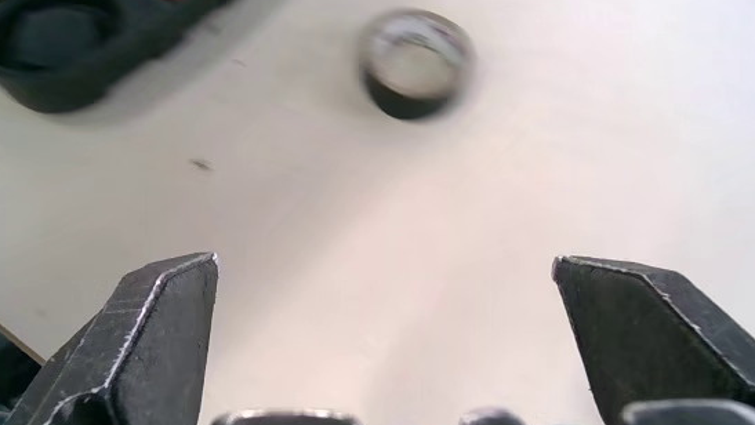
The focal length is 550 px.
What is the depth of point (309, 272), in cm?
20.8
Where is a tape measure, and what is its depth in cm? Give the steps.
Position in the image: (416, 54)
Edges: (360, 64), (469, 64)
Size in the image = 469 - 360 = 109 px
Physical size ≈ 5.0 cm
Depth = focal length × physical size / size in the image = 550 × 5.0 / 109 = 25.2 cm
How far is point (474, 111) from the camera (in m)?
0.25
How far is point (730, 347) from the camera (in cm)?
6.4
